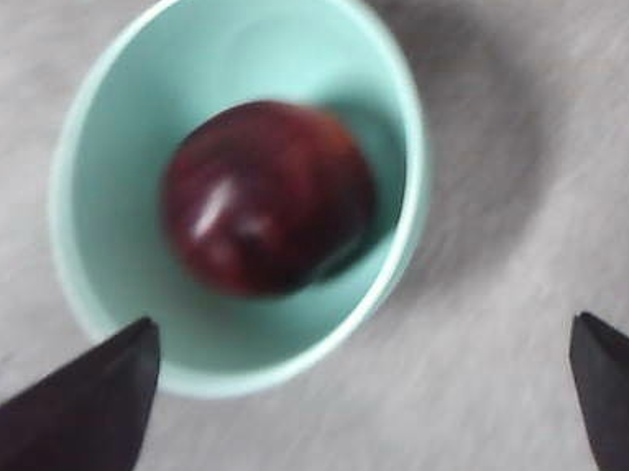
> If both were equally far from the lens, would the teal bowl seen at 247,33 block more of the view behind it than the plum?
yes
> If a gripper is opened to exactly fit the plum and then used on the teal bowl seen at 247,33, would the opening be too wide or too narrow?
too narrow
